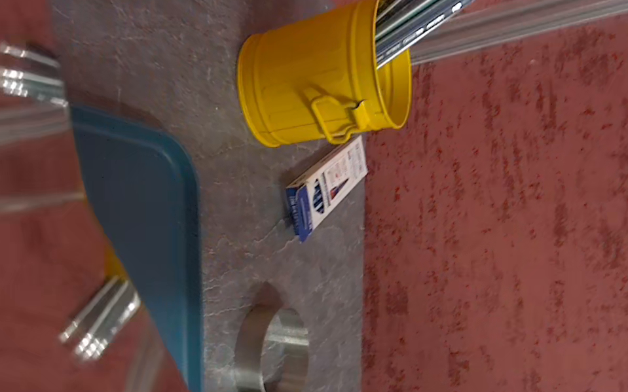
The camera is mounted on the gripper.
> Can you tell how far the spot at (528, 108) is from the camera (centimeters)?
61.0 centimeters, roughly.
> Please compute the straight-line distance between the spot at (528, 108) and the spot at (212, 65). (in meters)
It's about 0.436 meters.
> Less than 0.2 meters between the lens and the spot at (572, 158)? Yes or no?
No.
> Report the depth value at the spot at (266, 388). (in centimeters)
37.1 centimeters, roughly.
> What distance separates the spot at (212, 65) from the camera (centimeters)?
I'd say 33.6 centimeters.
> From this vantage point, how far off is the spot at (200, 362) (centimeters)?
28.1 centimeters from the camera.
